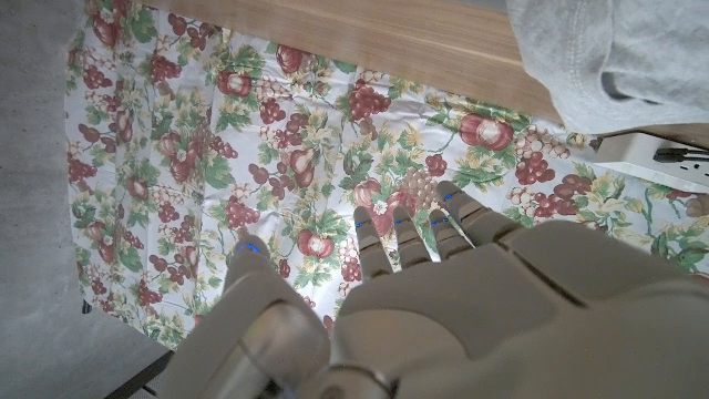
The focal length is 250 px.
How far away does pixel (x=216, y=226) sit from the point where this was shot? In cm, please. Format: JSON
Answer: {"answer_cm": 65.0}
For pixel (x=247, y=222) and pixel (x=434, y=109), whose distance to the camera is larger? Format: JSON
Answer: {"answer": "pixel (x=247, y=222)"}
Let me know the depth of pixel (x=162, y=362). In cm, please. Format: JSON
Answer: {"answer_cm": 140.0}
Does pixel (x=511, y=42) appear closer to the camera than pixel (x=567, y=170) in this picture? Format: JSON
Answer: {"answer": true}
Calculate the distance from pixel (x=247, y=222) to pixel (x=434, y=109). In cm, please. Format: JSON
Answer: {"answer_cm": 51.6}
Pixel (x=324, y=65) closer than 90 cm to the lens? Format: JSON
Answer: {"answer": true}
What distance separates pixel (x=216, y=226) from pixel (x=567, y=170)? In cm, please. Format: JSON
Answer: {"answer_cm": 77.1}
